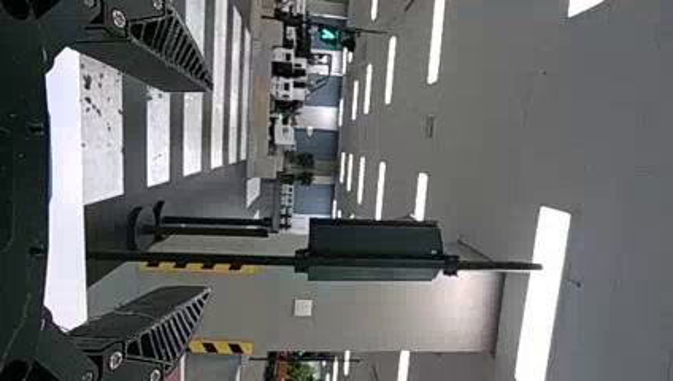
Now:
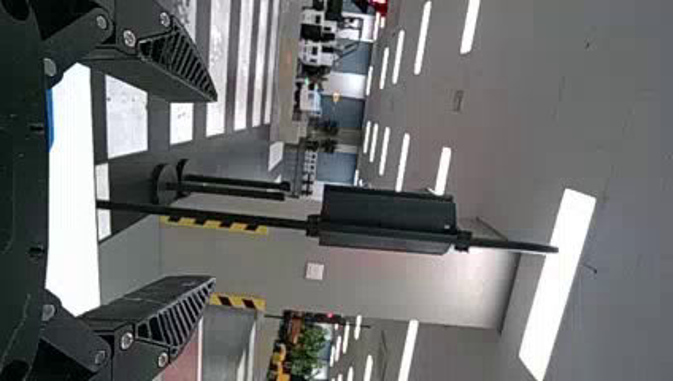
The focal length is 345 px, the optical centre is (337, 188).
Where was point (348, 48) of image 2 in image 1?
[318, 83]
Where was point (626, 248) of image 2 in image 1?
[604, 260]
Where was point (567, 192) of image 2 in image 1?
[542, 210]
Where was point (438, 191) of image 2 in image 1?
[419, 217]
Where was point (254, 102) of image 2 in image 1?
[230, 140]
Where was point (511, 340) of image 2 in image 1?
[505, 361]
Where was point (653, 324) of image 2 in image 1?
[639, 333]
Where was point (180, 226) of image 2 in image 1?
[159, 271]
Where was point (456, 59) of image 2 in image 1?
[424, 89]
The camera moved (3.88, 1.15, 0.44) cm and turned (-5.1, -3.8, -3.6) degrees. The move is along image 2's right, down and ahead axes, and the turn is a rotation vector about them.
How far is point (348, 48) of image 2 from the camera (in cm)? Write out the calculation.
Match in image 1: (318, 83)
Lens distortion: small
Corrected for the turn = (318, 83) rotated by (5.1, 3.8, 3.6) degrees = (348, 48)
Shift in x = 348 - 348 = 0 px, too small to triangulate
Depth: about 1024.7 cm
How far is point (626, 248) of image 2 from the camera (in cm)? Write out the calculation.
Match in image 1: (604, 260)
Lens distortion: small
Corrected for the turn = (604, 260) rotated by (5.1, 3.8, 3.6) degrees = (633, 249)
Shift in x = 633 - 626 = 7 px, too small to triangulate
Depth: about 164.3 cm
